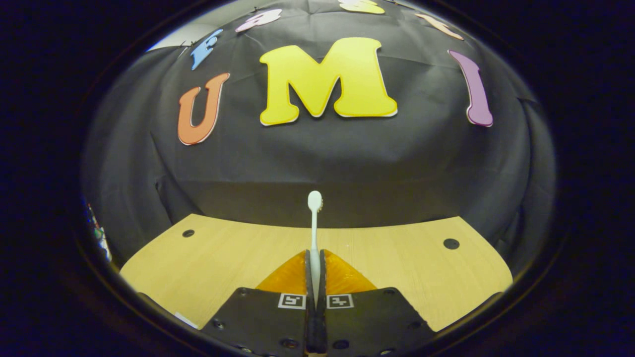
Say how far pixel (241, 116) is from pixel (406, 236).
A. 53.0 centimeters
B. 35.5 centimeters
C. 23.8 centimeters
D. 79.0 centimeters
A.
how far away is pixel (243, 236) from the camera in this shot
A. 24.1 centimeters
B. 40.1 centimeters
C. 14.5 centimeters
B.
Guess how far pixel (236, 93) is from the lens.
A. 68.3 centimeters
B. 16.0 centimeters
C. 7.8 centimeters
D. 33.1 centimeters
D.
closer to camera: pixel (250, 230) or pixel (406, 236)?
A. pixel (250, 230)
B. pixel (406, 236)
B.
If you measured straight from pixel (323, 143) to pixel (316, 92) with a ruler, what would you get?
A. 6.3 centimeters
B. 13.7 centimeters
B.
